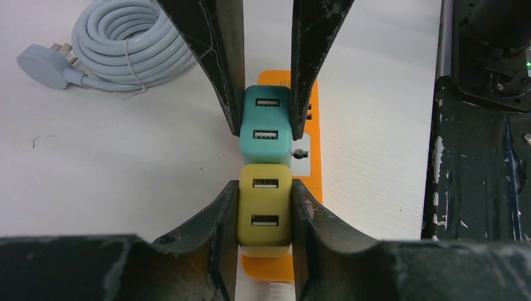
Ignoring sideways offset, the teal plug located at x=266, y=136 is ahead of the fingertips along the gripper's axis by 0.9 centimetres.
The yellow plug located at x=264, y=202 is at a depth of 12.4 centimetres.
The range from the camera to the orange power strip is 14.8 centimetres.
